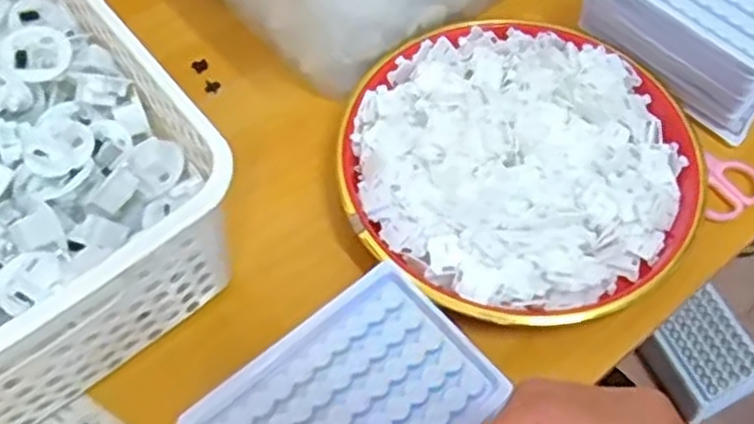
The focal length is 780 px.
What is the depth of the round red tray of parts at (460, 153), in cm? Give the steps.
Opposite edges: (338, 174), (705, 174)
Physical size: about 22.5 cm
Apparent size = 705 - 338 = 367 px
Depth = focal length * physical size / apparent size = 780 * 22.5 / 367 = 47.8 cm
